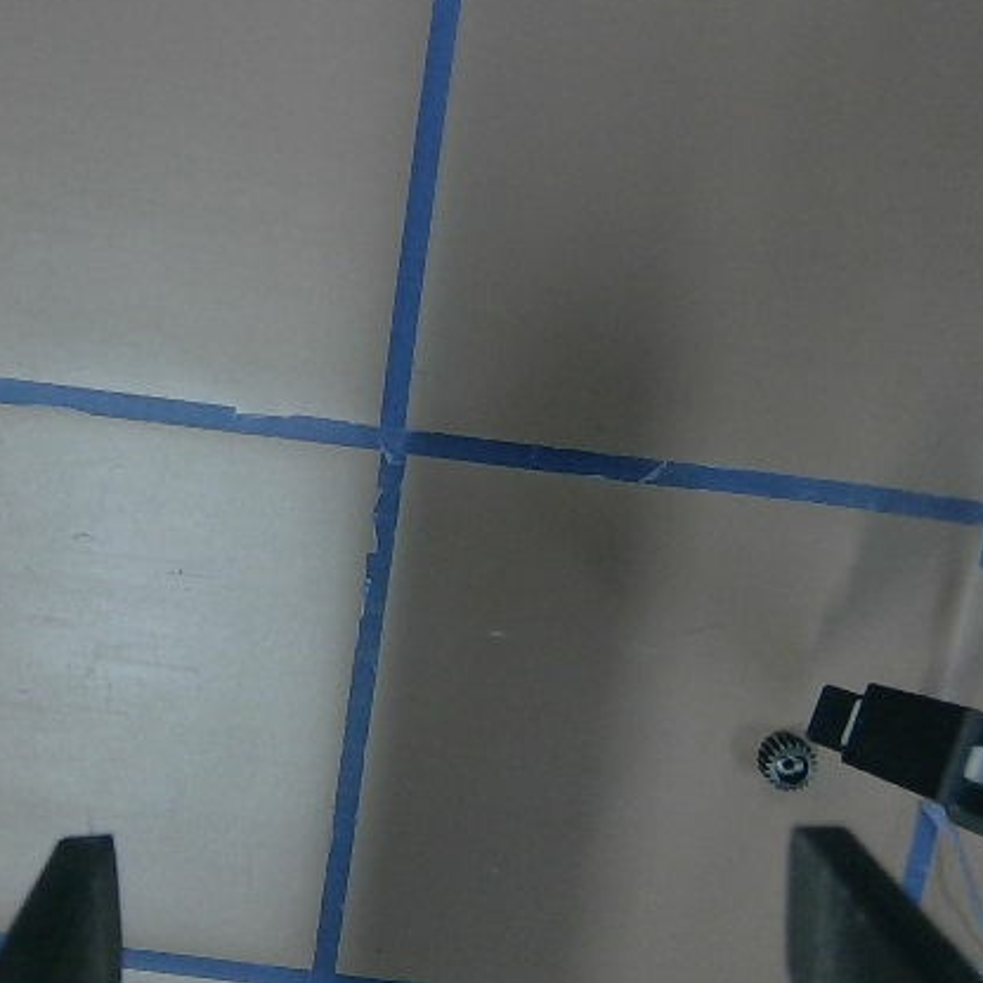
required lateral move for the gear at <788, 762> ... right
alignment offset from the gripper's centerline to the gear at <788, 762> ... right 16.3 cm and down 9.7 cm
